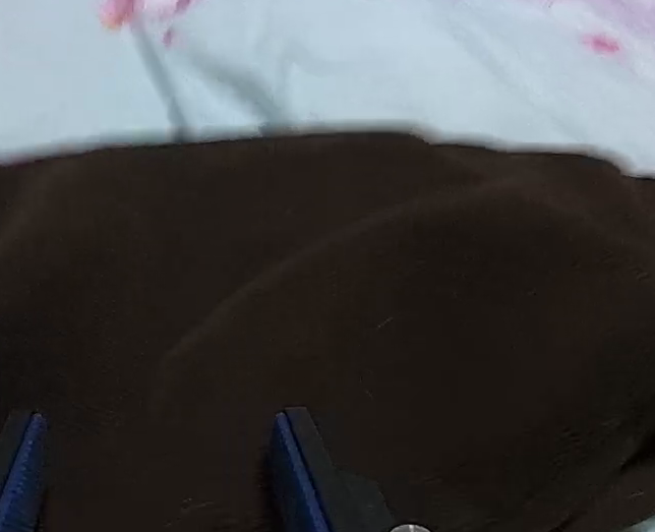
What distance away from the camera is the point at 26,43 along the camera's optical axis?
312mm

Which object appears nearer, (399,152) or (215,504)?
(215,504)

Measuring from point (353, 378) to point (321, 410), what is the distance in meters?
0.012

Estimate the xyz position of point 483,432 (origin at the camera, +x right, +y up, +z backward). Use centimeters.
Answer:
(3.9, -3.9, -14.4)

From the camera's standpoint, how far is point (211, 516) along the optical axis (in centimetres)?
11.2

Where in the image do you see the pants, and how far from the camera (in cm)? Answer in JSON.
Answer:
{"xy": [227, 327], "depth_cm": 15.2}

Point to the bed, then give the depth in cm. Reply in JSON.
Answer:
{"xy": [64, 62], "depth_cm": 30.9}

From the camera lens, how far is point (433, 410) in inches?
5.74

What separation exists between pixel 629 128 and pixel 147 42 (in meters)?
0.327

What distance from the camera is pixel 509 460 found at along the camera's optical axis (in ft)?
0.467

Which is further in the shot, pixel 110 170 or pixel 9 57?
pixel 9 57

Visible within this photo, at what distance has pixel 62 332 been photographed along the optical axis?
13.8 cm

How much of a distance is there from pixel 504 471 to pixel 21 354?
0.118 m

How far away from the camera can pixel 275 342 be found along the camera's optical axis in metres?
0.151

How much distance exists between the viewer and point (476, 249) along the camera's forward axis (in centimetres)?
17.2

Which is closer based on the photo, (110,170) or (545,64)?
(110,170)

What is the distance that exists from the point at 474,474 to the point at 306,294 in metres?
0.062

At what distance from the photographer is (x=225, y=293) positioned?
161 millimetres

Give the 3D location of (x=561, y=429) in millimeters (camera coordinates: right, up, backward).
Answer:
(61, -40, -147)
